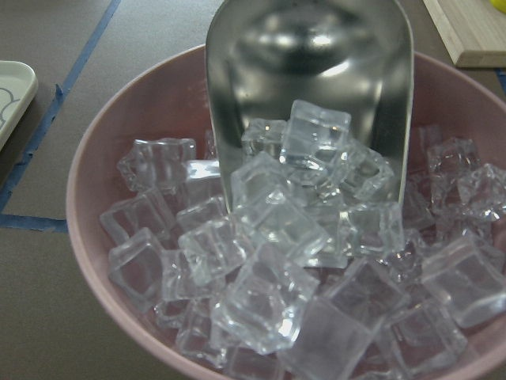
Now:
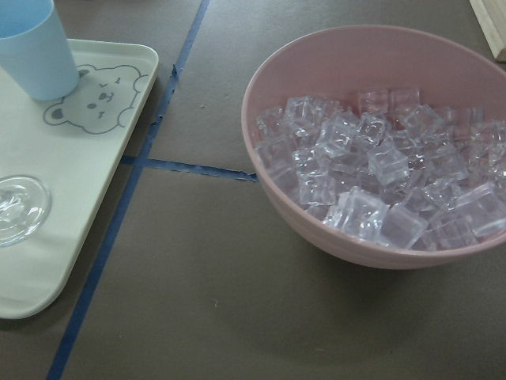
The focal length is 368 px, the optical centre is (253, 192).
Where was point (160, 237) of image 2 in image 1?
out of view
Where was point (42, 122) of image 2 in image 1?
out of view
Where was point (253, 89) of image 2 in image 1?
[100, 122]
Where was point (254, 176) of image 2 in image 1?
hidden
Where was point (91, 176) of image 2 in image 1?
out of view
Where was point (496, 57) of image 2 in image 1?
[455, 62]
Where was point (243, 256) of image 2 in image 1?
[113, 358]
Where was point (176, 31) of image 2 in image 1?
[70, 43]
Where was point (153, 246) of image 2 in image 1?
out of view
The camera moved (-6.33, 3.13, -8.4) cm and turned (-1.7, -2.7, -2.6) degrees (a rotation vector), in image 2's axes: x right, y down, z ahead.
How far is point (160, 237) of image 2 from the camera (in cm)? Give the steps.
Match in image 1: out of view, so can't triangulate
Depth by eye ≈ 30.4 cm
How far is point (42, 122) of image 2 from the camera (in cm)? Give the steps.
Match in image 1: out of view, so can't triangulate
Depth by eye ≈ 37.2 cm
